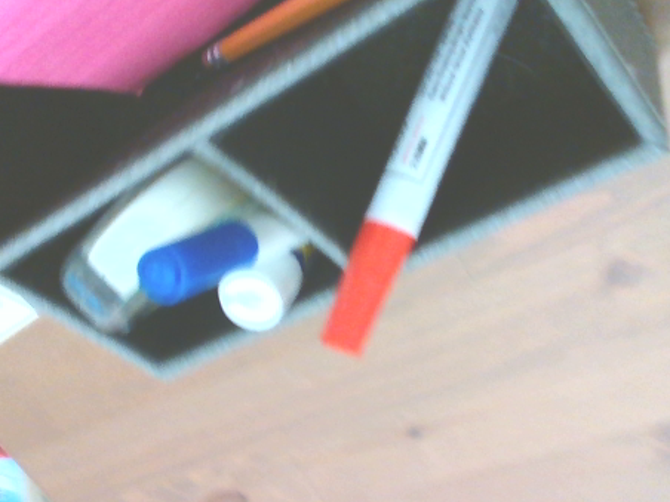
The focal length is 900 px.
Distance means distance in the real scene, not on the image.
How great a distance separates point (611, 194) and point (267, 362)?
0.473ft

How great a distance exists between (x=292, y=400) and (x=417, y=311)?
0.071 m

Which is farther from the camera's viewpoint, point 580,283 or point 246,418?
point 246,418

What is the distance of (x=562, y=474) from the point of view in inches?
13.71

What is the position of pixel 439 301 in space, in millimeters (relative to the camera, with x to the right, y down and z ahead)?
(37, 18, 315)

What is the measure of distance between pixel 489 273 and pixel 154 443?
0.173 m

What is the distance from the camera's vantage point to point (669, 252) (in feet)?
0.936

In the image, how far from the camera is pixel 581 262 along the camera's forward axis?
294mm

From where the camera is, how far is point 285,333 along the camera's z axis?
1.114 ft

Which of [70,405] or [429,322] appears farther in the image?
[70,405]

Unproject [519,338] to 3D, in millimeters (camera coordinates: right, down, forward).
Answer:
(65, 31, 317)

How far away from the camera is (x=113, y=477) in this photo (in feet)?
1.337

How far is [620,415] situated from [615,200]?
0.295 feet

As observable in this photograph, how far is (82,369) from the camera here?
1.224ft

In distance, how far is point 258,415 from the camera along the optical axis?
1.201 feet

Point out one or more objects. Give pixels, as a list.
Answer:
- marker [433,96]

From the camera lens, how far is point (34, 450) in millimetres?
407
